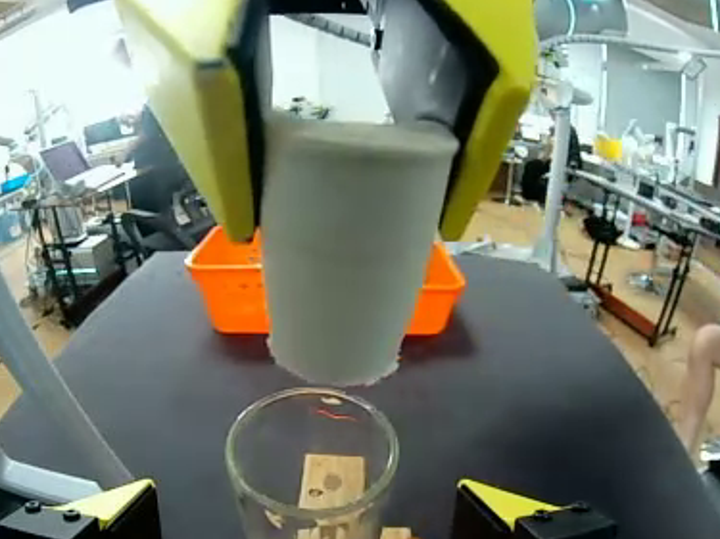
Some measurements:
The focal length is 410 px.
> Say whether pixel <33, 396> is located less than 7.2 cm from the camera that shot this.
no
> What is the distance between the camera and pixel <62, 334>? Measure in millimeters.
~1733 mm
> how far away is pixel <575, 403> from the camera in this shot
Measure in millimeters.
~352 mm
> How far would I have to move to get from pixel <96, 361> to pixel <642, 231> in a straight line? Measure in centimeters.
~491.2 cm
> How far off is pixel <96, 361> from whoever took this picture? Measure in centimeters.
~37.5 cm
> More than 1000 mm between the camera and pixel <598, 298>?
yes
